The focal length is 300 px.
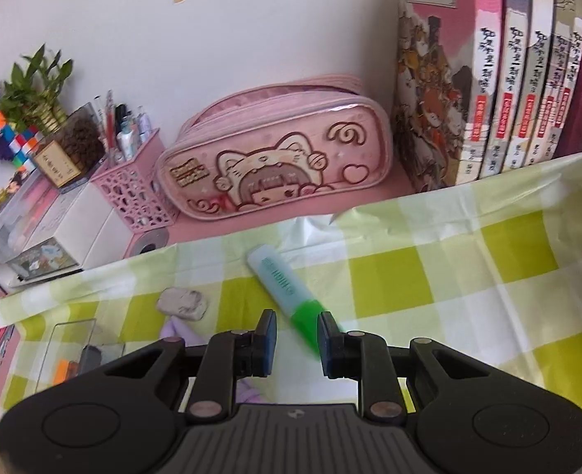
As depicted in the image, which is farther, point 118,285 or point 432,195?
point 118,285

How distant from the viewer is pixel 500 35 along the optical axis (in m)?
0.109

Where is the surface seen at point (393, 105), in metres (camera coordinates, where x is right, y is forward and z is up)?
(0.112, 0.306, 0.147)

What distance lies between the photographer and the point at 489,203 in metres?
0.181

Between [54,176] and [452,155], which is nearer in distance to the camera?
[452,155]

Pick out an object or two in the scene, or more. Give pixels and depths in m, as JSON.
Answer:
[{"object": "pink pencil case", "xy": [277, 154], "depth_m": 0.257}, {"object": "green highlighter", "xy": [289, 290], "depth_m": 0.217}, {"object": "pink pen holder", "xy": [128, 191], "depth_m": 0.312}, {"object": "eraser", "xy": [182, 305], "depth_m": 0.241}]

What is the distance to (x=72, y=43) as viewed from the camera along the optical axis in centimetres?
23.1

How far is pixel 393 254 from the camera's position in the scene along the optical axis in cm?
22.7

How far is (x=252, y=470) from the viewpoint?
38 mm

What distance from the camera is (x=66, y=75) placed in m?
0.239

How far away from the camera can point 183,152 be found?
25.4cm

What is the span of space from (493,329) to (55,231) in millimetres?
378

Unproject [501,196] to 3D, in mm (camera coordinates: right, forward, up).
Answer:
(145, 175, 29)

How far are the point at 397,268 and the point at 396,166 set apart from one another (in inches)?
5.24

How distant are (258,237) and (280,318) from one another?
7.9 cm

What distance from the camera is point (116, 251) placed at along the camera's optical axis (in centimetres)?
32.4

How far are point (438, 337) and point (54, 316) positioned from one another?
1.350ft

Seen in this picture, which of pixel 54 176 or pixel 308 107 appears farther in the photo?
pixel 54 176
